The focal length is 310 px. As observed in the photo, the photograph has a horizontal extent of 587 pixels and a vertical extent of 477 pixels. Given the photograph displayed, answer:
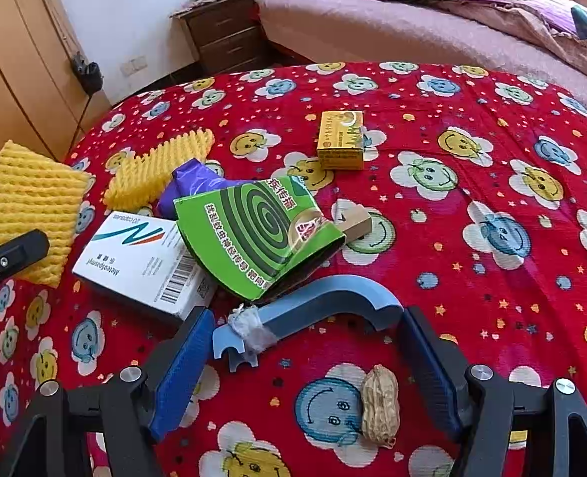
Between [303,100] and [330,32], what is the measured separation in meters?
1.00

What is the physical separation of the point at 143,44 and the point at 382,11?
1.54 meters

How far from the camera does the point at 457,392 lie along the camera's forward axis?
65 mm

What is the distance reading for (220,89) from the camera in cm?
29.6

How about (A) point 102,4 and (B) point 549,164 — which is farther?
(A) point 102,4

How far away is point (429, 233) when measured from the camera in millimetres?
142

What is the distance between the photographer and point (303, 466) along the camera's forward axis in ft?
0.30

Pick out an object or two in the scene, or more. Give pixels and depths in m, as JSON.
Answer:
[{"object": "nightstand", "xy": [226, 31], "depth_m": 1.448}, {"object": "green mosquito-coil box", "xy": [261, 227], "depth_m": 0.134}, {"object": "peanut", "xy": [380, 406], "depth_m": 0.094}, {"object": "red flowered tablecloth", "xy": [517, 166], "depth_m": 0.152}, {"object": "bed", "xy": [416, 21], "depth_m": 0.671}, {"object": "purple wrapper", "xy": [190, 182], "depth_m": 0.161}]

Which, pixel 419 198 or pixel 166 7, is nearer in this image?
pixel 419 198

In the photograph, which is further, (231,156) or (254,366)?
(231,156)

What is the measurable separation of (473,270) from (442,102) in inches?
5.94

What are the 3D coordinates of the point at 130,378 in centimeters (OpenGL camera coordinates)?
(-4.6, -3.9, -7.2)

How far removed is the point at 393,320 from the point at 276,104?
0.21 metres

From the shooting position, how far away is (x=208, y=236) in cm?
12.5

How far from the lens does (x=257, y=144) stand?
21.5cm

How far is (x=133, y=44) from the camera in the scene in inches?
58.70

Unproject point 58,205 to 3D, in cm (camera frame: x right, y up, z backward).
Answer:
(-16.1, 2.1, -16.5)

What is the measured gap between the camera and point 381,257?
141 millimetres
